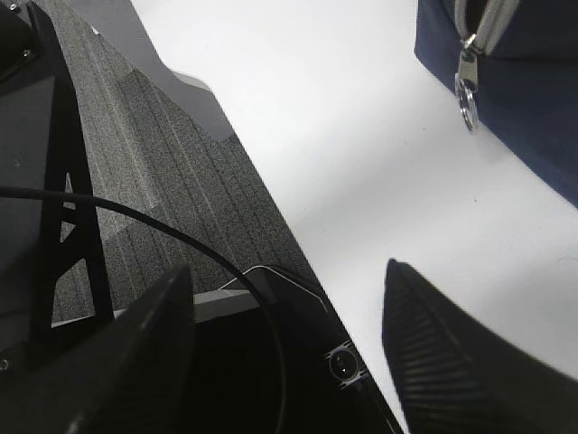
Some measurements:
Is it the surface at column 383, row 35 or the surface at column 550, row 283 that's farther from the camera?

the surface at column 383, row 35

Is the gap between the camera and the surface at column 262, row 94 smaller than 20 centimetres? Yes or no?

no

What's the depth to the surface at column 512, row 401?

6.2 centimetres

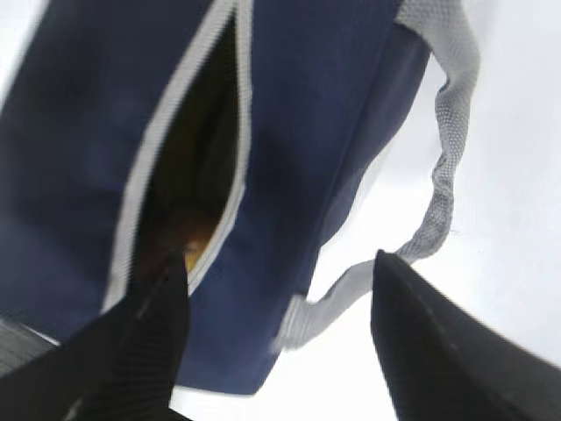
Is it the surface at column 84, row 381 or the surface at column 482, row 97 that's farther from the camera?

the surface at column 482, row 97

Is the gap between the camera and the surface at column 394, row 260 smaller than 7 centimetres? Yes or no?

no

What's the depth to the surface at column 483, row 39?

32.4 centimetres

